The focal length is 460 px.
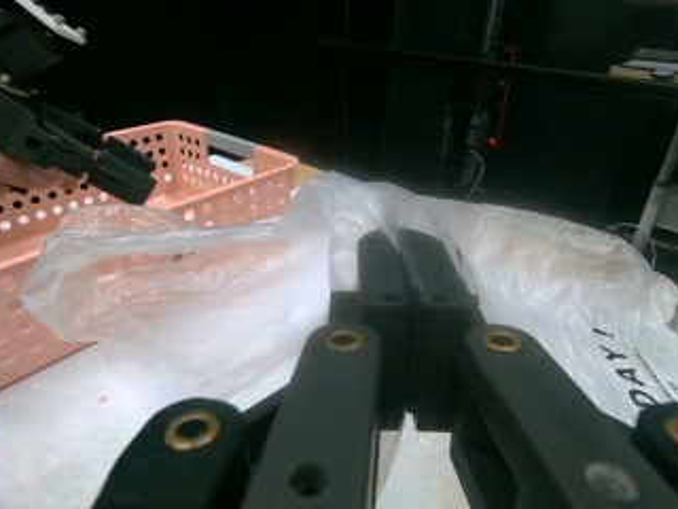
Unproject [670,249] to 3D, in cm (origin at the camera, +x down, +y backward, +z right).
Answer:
(-1.7, -144.3, 108.0)

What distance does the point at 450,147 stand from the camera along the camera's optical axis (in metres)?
1.851

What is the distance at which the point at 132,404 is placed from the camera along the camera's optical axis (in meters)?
0.279

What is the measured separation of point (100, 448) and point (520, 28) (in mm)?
1982

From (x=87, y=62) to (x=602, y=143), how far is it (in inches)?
61.48

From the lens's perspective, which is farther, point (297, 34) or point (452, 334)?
point (297, 34)

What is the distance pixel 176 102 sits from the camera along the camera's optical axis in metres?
1.201

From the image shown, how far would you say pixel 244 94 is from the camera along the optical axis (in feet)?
4.569

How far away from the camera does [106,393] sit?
0.287 metres

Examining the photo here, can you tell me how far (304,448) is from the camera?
0.052m

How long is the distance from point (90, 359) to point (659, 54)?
1.394m

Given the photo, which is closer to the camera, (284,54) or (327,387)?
(327,387)

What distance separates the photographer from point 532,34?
1741mm

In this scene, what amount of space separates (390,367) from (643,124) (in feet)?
5.478

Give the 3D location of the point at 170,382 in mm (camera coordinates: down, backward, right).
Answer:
(80, -293, -105)

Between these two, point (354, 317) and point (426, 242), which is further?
point (426, 242)

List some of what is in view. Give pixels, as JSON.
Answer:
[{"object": "plastic bag", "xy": [227, 276]}]

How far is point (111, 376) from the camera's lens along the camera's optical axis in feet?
0.979
